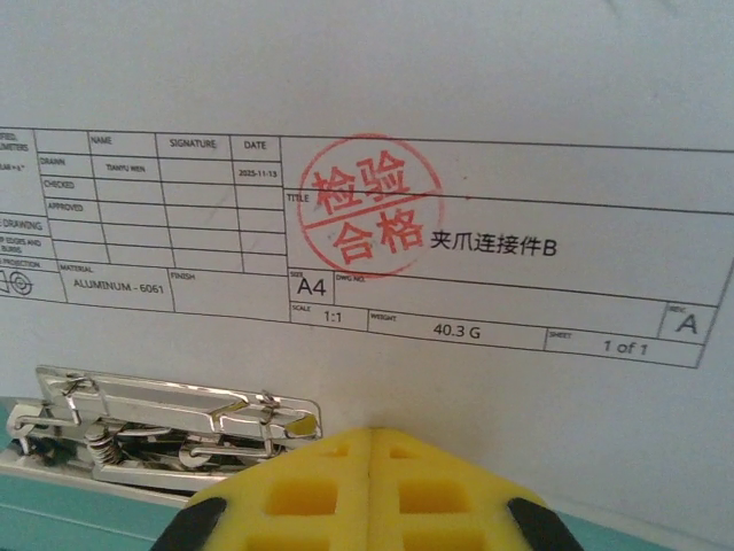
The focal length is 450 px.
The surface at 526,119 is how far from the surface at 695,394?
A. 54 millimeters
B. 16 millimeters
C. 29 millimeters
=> A.
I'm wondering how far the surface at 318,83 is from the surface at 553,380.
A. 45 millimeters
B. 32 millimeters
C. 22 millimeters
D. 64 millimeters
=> D.
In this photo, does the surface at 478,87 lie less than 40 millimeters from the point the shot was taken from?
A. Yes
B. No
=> B.
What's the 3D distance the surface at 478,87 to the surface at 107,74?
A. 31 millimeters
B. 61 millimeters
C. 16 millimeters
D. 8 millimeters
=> B.
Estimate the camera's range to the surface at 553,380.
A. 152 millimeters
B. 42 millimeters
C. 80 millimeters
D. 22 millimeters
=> C.
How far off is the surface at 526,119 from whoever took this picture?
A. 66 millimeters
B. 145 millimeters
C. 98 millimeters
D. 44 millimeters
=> A.
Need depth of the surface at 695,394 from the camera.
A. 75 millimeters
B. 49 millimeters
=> A.
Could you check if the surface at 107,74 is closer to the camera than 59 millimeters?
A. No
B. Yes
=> A.
